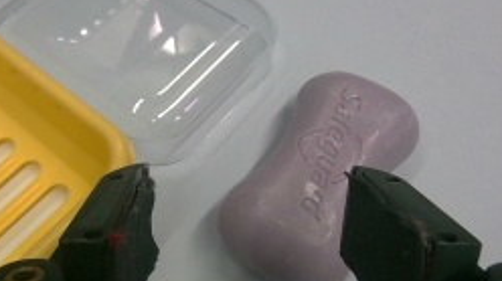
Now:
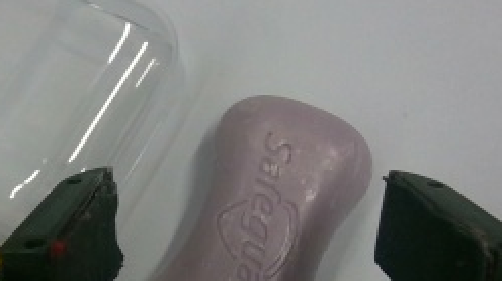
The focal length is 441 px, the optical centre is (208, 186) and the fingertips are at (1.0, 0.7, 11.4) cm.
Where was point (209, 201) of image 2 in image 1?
[294, 127]
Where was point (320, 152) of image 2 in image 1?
[382, 107]
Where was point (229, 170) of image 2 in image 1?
[311, 110]
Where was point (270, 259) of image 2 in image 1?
[337, 171]
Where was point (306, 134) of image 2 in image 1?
[372, 94]
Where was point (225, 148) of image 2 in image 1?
[308, 97]
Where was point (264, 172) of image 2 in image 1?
[338, 113]
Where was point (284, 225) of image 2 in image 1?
[350, 150]
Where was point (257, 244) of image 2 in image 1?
[329, 159]
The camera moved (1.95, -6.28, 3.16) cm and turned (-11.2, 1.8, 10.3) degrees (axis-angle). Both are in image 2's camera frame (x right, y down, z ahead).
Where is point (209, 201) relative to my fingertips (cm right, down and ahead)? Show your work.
Same point in image 1: (294, 127)
Lens distortion: small
Without the rotation = (294, 127) rotated by (11.2, -1.8, -10.3) degrees = (263, 23)
Shift in y = 23 − 201 = -178 px
Pixels from centre = 23 − 186 = -163 px
Depth = (focal length × move down − pixels from centre × move ahead) / shift = (441 × (-6.28) − (-163) × 3.16) / (-178) = (-2769.48 − (-515.08)) / (-178) = -2254.4 / (-178) = 12.7 cm
Right of the camera = (x − centre x) × depth / focal length = (209 − 208) × 12.7 / 441 = 0.0 cm
Down from the camera = (y − centre y) × depth / focal length = (201 − 186) × 12.7 / 441 = 0.4 cm
Offset = (right, down, depth) − fingertips = (0.0, 0.4, 12.7) − (1.0, 0.7, 11.4) = (-1.0, -0.3, 1.3) cm
Is that point where the fingertips would close? maybe
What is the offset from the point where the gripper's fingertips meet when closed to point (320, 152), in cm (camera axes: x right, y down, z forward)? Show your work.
Same point in image 1: (382, 107)
Lens distortion: small
Without the rotation = (382, 107) rotated by (11.2, -1.8, -10.3) degrees = (351, -16)
Shift in y = -16 − 152 = -168 px
Pixels from centre = -16 − 186 = -202 px
Depth = (focal length × move down − pixels from centre × move ahead) / shift = (441 × (-6.28) − (-202) × 3.16) / (-168) = (-2769.48 − (-638.32)) / (-168) = -2131.16 / (-168) = 12.7 cm
Right of the camera = (x − centre x) × depth / focal length = (320 − 208) × 12.7 / 441 = 3.2 cm
Down from the camera = (y − centre y) × depth / focal length = (152 − 186) × 12.7 / 441 = -1.0 cm
Offset = (right, down, depth) − fingertips = (3.2, -1.0, 12.7) − (1.0, 0.7, 11.4) = (2.2, -1.7, 1.3) cm
Is that point where the fingertips would close? no
